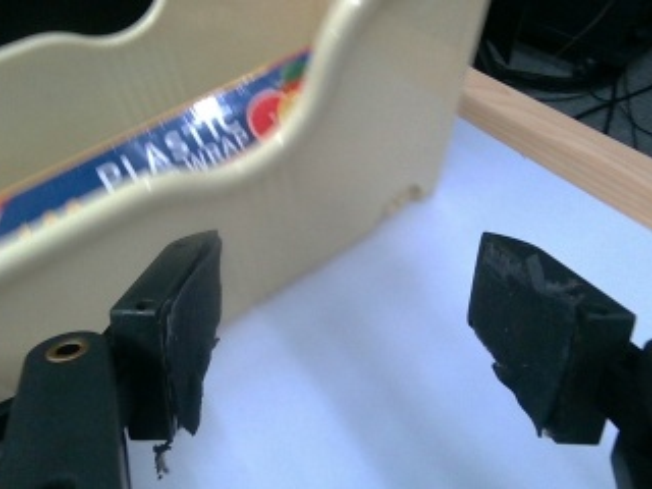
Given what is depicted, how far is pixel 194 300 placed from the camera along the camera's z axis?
0.267 feet

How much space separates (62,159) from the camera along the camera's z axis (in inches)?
11.73

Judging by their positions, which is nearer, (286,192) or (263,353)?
(286,192)

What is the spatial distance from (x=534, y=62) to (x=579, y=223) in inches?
53.09

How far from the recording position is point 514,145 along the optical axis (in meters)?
0.402

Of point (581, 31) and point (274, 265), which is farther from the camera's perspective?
point (581, 31)

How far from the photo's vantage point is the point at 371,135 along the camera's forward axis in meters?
0.255

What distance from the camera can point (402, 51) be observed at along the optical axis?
0.721ft

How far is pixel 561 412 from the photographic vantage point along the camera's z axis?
7.5cm

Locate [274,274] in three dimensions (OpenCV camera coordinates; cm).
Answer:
(-3.6, 2.0, 29.9)

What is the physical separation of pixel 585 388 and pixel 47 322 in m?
0.211

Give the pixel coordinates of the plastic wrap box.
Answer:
(147, 166)

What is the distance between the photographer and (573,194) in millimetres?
359

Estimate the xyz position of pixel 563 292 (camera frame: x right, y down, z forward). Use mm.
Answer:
(39, 8, 76)

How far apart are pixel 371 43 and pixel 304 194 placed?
0.088 meters

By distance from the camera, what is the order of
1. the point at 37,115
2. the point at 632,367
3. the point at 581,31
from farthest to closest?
the point at 581,31
the point at 37,115
the point at 632,367

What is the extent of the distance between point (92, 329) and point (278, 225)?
0.374ft

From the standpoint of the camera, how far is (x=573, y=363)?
0.072m
